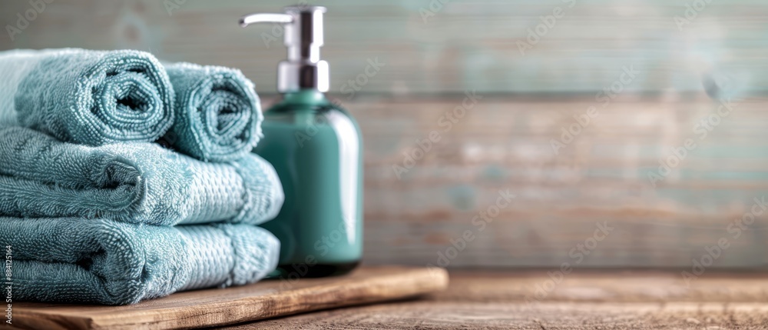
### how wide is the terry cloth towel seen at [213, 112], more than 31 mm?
Yep.

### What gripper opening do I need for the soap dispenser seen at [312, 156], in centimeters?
7.2

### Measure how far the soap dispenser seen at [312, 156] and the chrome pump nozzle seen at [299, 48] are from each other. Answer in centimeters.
7.7

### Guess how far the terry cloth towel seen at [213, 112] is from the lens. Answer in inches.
28.7

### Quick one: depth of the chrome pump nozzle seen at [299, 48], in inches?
32.6

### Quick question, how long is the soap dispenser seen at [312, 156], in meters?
0.182

